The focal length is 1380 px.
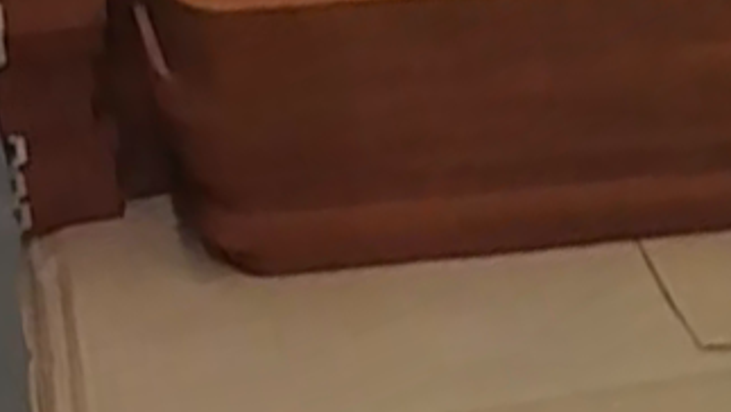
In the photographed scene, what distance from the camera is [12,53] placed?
445 millimetres

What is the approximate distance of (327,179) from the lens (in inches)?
18.27

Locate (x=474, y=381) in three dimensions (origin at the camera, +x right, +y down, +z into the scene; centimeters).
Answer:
(3.7, 5.9, 46.5)

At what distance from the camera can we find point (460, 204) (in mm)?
493

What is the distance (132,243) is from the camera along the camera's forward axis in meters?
0.506

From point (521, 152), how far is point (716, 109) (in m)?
0.071

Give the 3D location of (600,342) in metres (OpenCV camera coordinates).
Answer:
(0.083, 0.048, 0.486)

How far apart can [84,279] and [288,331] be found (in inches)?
2.99

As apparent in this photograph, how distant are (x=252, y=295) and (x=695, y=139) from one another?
6.62 inches

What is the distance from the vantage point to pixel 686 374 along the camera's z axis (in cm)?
47.9

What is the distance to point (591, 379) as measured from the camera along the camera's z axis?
0.473 meters

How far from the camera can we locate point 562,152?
0.485 meters

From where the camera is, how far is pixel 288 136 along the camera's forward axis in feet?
1.455

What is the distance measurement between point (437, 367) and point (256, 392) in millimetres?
61

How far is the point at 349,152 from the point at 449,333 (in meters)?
0.076

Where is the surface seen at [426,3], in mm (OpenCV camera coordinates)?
(18, -61, 414)

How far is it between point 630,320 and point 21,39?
0.232 metres

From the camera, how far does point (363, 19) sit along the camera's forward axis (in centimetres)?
41.0
